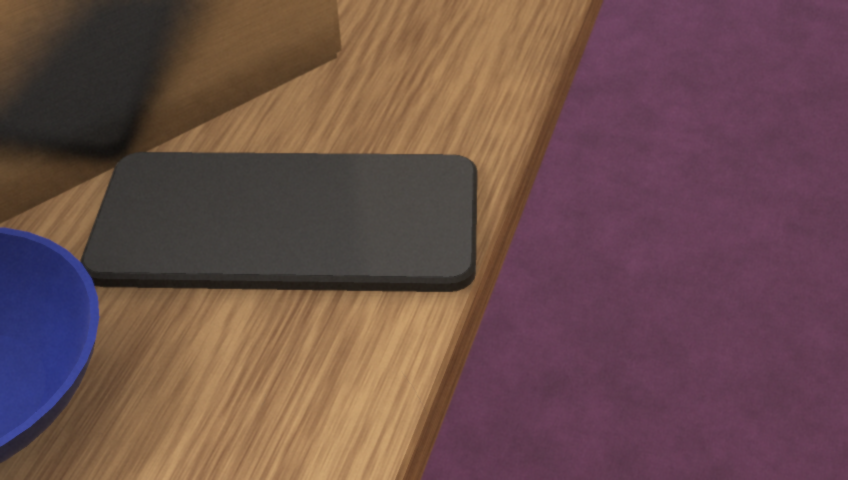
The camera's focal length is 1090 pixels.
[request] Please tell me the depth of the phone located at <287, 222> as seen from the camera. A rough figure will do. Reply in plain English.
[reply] The camera is 18 inches from the phone located at <287, 222>.
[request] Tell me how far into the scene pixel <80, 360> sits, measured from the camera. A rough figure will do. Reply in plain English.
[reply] 14 inches from the camera.
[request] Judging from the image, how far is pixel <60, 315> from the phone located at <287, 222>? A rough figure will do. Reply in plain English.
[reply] About 4 inches, straight-line.
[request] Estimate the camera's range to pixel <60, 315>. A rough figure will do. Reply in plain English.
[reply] I'd estimate 16 inches.
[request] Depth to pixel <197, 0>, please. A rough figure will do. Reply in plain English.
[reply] Depth: 18 inches.
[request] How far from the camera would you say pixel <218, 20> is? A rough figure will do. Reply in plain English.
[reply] Roughly 19 inches from the viewpoint.
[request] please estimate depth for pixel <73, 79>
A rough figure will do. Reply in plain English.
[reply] Approximately 18 inches.
